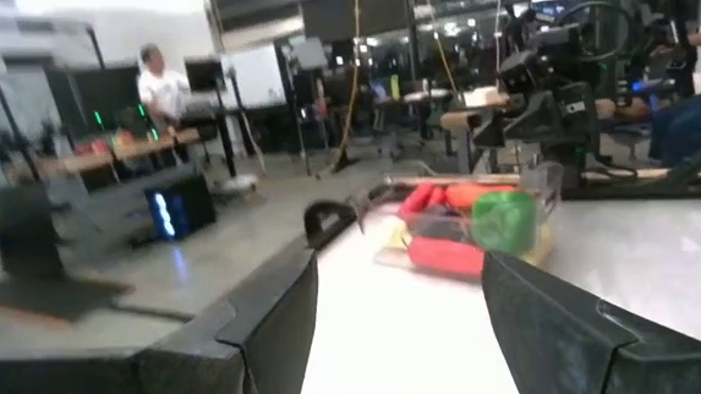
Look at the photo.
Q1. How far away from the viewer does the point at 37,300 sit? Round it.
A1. about 2.57 m

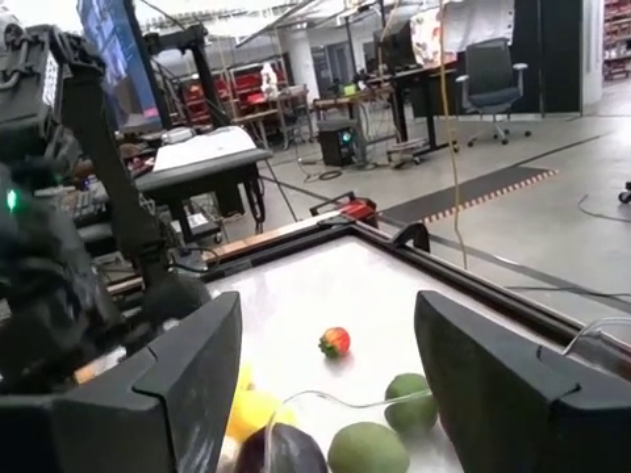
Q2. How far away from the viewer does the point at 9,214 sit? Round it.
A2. about 0.24 m

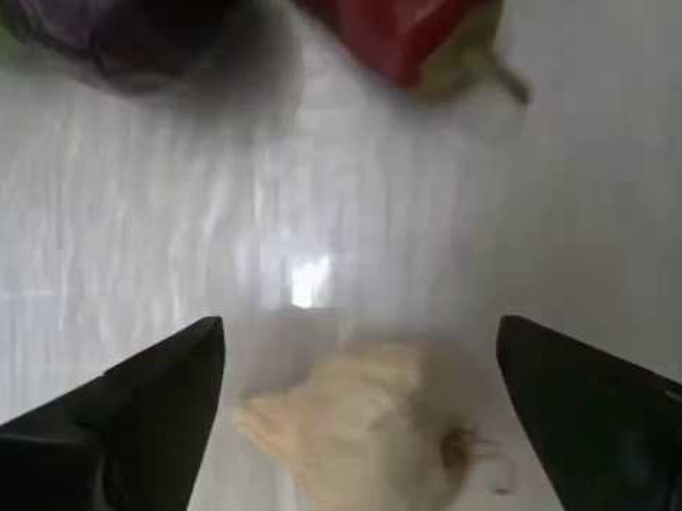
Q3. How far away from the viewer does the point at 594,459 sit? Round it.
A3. about 0.08 m

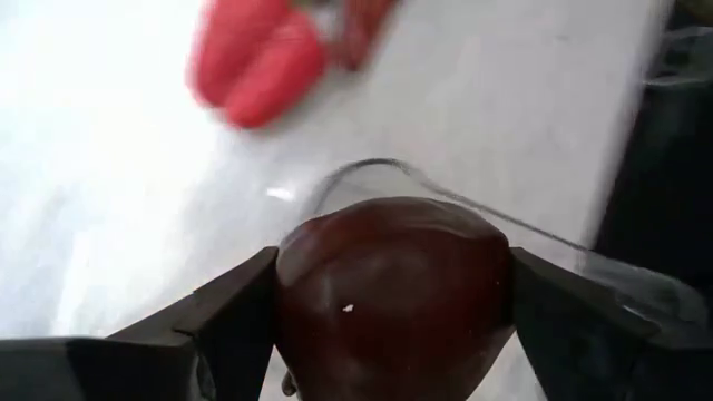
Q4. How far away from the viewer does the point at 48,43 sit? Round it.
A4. about 0.21 m

